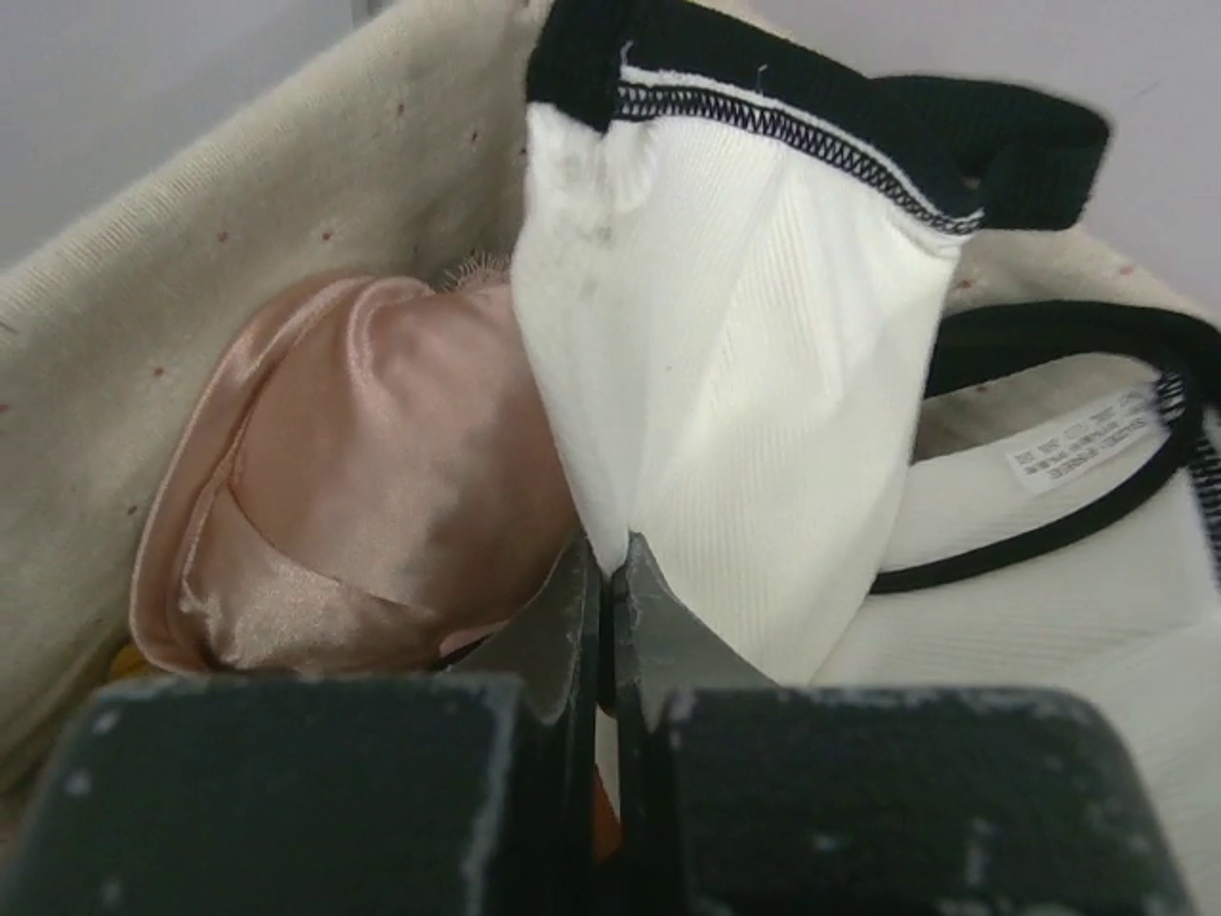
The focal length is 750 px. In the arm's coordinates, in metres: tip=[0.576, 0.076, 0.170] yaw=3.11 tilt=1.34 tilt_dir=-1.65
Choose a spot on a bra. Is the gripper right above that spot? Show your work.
Bra: pixel (746, 380)
Where the gripper would land: (607, 552)
Gap right in the picture ≈ 0.024 m
Gap up in the picture ≈ 0.031 m
Picture right, in the arm's axes = (cos(yaw), sin(yaw)) = (cos(3.11), sin(3.11)) = (-1.000, 0.032)
Picture up, in the arm's axes = (-sin(yaw), cos(yaw)) = (-0.032, -1.000)
Move = gap right × picture right + gap up × picture up = 0.024 × (-1.000, 0.032) + 0.031 × (-0.032, -1.000) = (-0.025, -0.030) m
New position = tip + move = (0.576, 0.076) + (-0.025, -0.030) = (0.551, 0.046) m
Length of the move = √((-0.025)² + (-0.030)²) = 0.039 m
Lined up (within 0.02 m)? 0.039 ≥ 0.02, so no
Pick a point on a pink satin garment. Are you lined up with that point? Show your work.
Pink satin garment: pixel (342, 497)
Where the gripper would land: (607, 552)
Gap right in the picture ≈ -0.054 m
Gap up in the picture ≈ 0.014 m
Picture right, in the arm's axes = (cos(yaw), sin(yaw)) = (cos(3.11), sin(3.11)) = (-1.000, 0.032)
Picture up, in the arm's axes = (-sin(yaw), cos(yaw)) = (-0.032, -1.000)
Move = gap right × picture right + gap up × picture up = -0.054 × (-1.000, 0.032) + 0.014 × (-0.032, -1.000) = (0.054, -0.016) m
New position = tip + move = (0.576, 0.076) + (0.054, -0.016) = (0.630, 0.060) m
Length of the move = √(0.054² + (-0.016)²) = 0.056 m
Lined up (within 0.02 m)? 0.056 ≥ 0.02, so no
